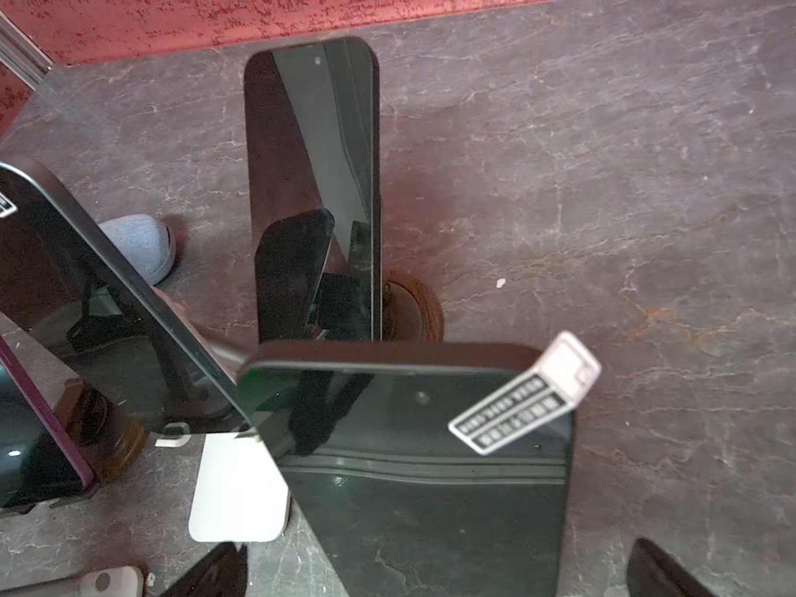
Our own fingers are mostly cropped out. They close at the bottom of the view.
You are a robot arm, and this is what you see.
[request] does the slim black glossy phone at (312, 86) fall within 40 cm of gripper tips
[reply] Yes
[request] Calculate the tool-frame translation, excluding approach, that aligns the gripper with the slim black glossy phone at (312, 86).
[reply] 5.1 cm left and 10.4 cm up
